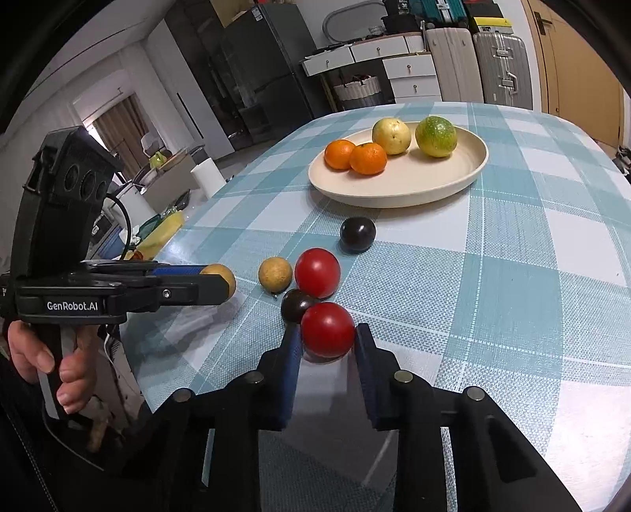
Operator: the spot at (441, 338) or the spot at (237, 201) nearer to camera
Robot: the spot at (441, 338)
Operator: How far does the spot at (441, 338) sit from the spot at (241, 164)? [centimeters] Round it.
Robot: 260 cm
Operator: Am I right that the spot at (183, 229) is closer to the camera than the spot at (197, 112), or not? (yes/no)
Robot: yes
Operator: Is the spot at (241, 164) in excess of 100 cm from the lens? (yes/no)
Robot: yes
